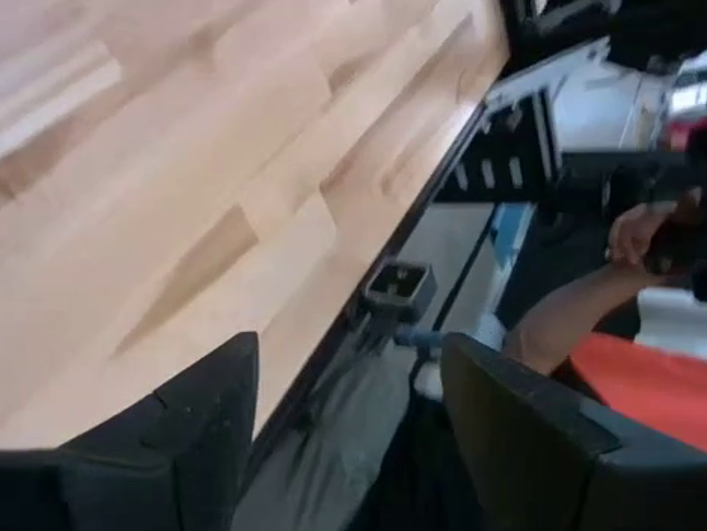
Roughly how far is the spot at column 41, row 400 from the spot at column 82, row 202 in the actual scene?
9.9 centimeters
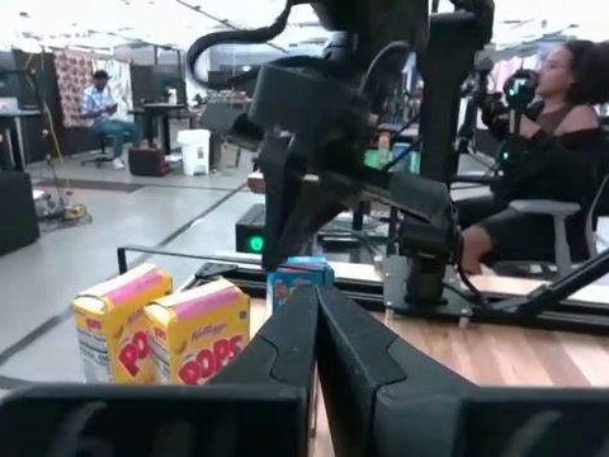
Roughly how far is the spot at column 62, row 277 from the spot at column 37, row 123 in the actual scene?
251.2 centimeters
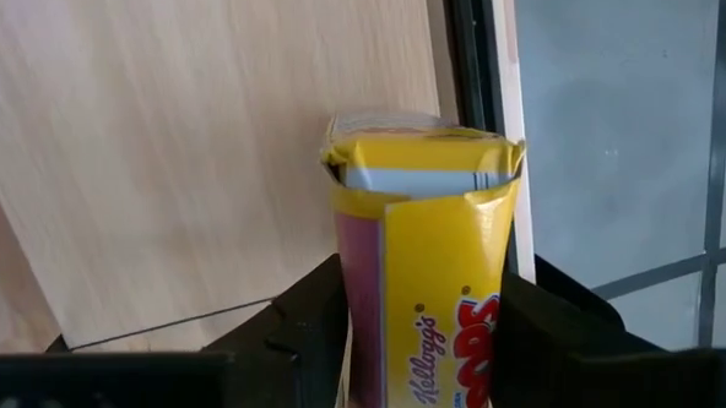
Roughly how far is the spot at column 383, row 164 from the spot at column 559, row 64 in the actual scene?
135.2 centimeters
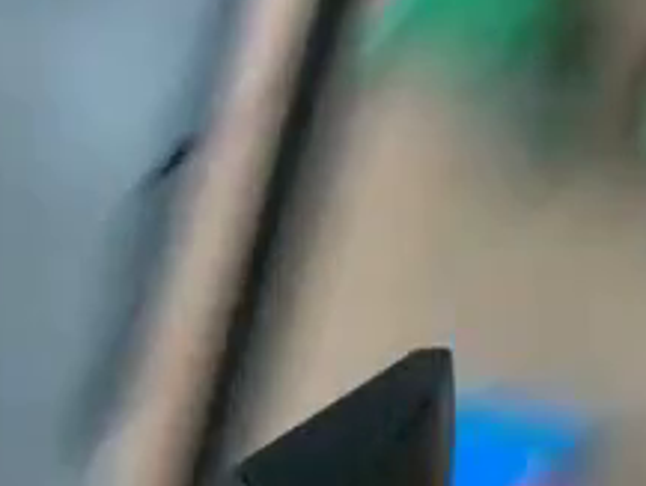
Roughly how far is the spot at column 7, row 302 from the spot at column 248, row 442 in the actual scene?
117.4 centimeters
